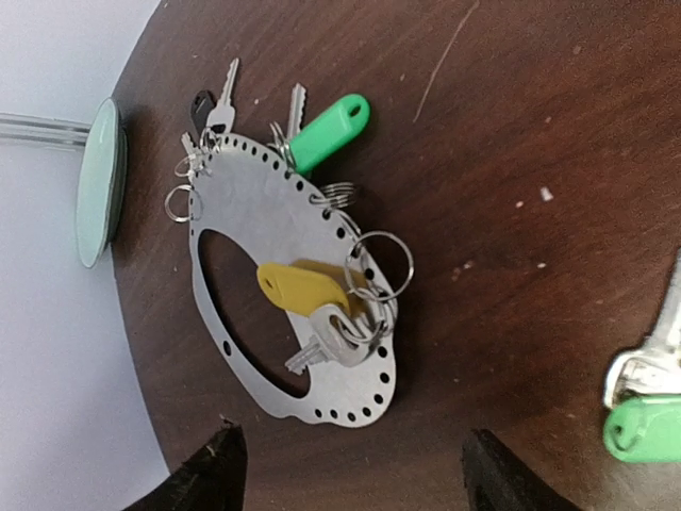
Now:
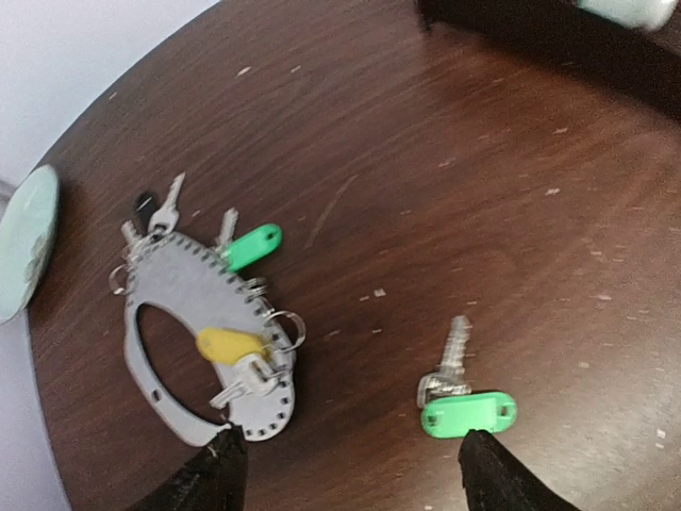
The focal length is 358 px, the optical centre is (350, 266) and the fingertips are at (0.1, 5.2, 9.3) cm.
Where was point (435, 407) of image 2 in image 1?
[630, 413]
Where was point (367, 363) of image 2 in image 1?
[522, 321]
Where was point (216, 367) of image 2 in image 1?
[289, 318]
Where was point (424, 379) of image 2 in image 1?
[618, 360]
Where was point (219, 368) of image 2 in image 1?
[291, 320]
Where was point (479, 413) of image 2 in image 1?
out of view
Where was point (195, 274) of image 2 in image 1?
[254, 184]
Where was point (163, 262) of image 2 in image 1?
[219, 174]
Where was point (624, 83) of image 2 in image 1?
out of view
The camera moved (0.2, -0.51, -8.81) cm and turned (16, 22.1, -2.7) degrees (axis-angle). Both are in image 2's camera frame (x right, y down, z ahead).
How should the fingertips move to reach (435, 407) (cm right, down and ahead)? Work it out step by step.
Match in image 1: (630, 413)
Lens distortion: too large to triangulate
Estimated depth ≈ 17.1 cm
Right of the camera ≈ 4.3 cm
Down from the camera ≈ 7.3 cm
From the fingertips = (right, down, depth) − fingertips = (4.3, 7.3, 17.1) − (0.1, 5.2, 9.3) = (4.2, 2.1, 7.8) cm
Between the fingers? no
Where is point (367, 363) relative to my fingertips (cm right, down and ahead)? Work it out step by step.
Match in image 1: (522, 321)
Lens distortion: large, but it mostly cancels out here
Without the rotation = (522, 321) rotated by (-16, -22.1, 2.7) degrees = (374, 425)
Parallax in y = 425 − 363 = 62 px
Pixels from centre = 425 − 266 = 159 px
Depth = (focal length × move down − pixels from centre × move ahead) / parallax = (358 × (-0.51) − 159 × (-8.81)) / 62 = (-182.58 − (-1400.79)) / 62 = 1218.21 / 62 = 19.6 cm
Right of the camera ≈ 0.9 cm
Down from the camera ≈ 5.5 cm
From the fingertips = (right, down, depth) − fingertips = (0.9, 5.5, 19.6) − (0.1, 5.2, 9.3) = (0.8, 0.3, 10.3) cm
Between the fingers? no
